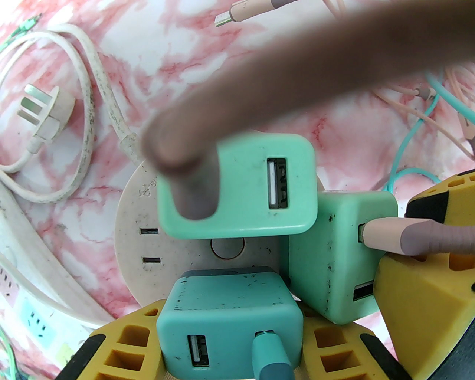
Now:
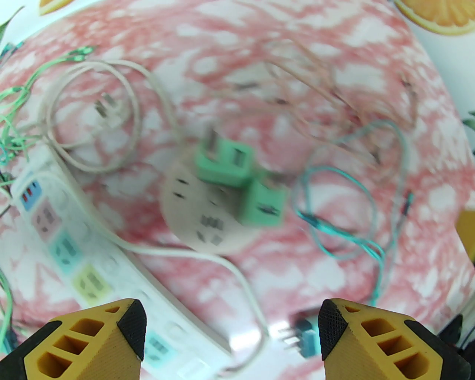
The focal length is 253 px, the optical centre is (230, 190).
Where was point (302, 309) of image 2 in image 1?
hidden
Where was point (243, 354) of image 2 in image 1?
out of view
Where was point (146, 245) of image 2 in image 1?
hidden
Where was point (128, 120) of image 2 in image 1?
[78, 114]
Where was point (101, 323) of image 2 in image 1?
on the gripper
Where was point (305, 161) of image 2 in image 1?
[383, 162]
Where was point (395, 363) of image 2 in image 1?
on the gripper
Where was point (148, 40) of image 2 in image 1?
out of view
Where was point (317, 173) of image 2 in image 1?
[399, 182]
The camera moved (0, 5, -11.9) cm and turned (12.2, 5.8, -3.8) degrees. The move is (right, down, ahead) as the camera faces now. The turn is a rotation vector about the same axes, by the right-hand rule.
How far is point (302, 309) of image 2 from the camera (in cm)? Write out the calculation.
In image 1: hidden, so can't triangulate
Depth by eye ≈ 23.4 cm
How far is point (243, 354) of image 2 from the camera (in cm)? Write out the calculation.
In image 1: out of view, so can't triangulate
Depth by eye ≈ 22.1 cm
